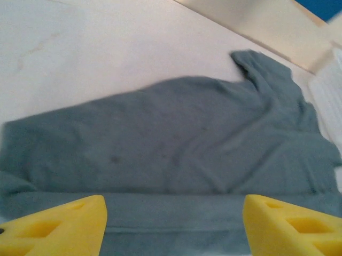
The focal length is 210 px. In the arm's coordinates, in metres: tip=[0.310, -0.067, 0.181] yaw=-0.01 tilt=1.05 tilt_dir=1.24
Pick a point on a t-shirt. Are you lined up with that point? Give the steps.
T-shirt: at (187, 138)
Going straight down, the gripper lands at: (101, 229)
Offset right in the image ≈ 0.110 m
Offset up in the image ≈ 0.130 m
Image right, in the arm's axes = (cos(yaw), sin(yaw)) = (cos(-0.01), sin(-0.01)) = (1.000, -0.010)
Image up, in the arm's axes = (-sin(yaw), cos(yaw)) = (0.010, 1.000)
Move = offset right · image right + offset up · image up = 0.110 · (1.000, -0.010) + 0.130 · (0.010, 1.000) = (0.111, 0.129) m
New position = tip + move = (0.310, -0.067) + (0.111, 0.129) = (0.421, 0.062) m
Length of the move = √(0.111² + 0.129²) = 0.170 m
Lined up (within 0.02 m)? 0.170 ≥ 0.02, so no
